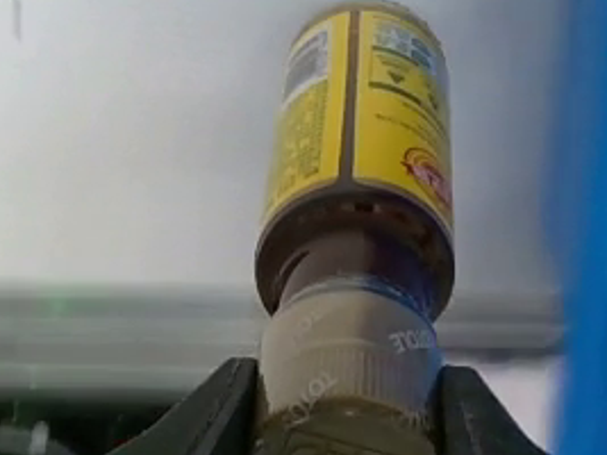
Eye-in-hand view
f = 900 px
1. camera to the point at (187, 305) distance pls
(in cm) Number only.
36.2
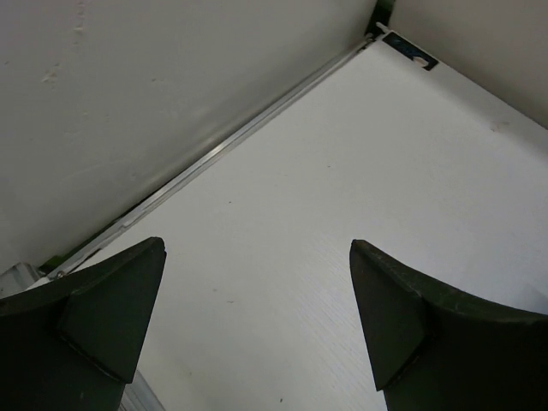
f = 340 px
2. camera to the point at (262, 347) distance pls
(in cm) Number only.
42.2
